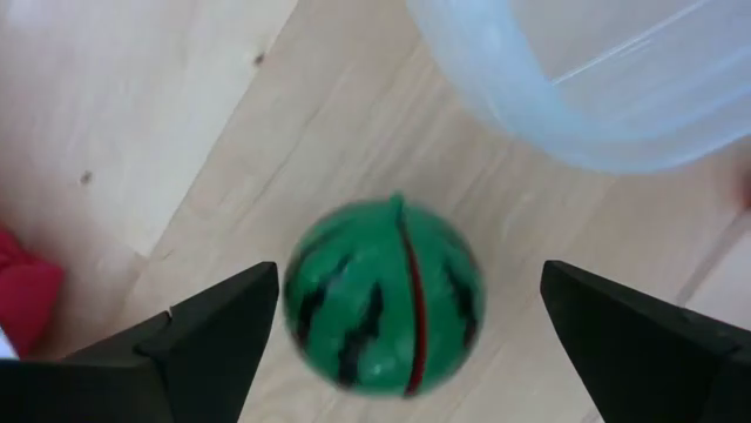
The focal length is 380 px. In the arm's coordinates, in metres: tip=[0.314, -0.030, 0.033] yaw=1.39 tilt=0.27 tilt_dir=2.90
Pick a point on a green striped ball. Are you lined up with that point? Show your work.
Green striped ball: pixel (384, 293)
Going straight down, the gripper lands at: (413, 281)
Offset right in the picture ≈ -0.008 m
Offset up in the picture ≈ -0.001 m
Picture right, in the arm's axes = (cos(yaw), sin(yaw)) = (cos(1.39), sin(1.39)) = (0.180, 0.984)
Picture up, in the arm's axes = (-sin(yaw), cos(yaw)) = (-0.984, 0.180)
Move = offset right × picture right + offset up × picture up = -0.008 × (0.180, 0.984) + (-0.001) × (-0.984, 0.180) = (0.000, -0.008) m
Target = tip + move = (0.314, -0.030) + (0.000, -0.008) = (0.314, -0.038) m
Distance to move = √(0.000² + (-0.008)²) = 0.008 m
Lined up (within 0.02 m)? 0.008 < 0.02, so yes
